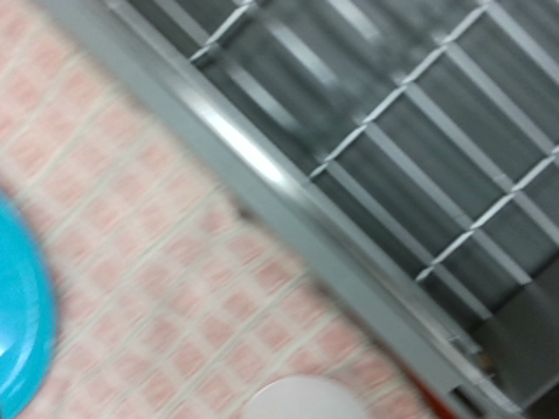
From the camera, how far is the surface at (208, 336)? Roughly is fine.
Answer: 27 centimeters
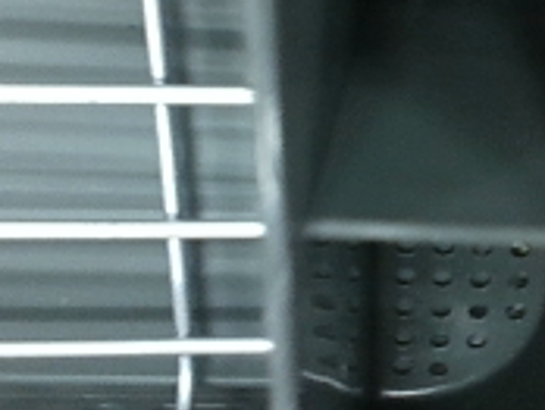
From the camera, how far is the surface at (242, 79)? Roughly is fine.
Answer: 20 centimeters
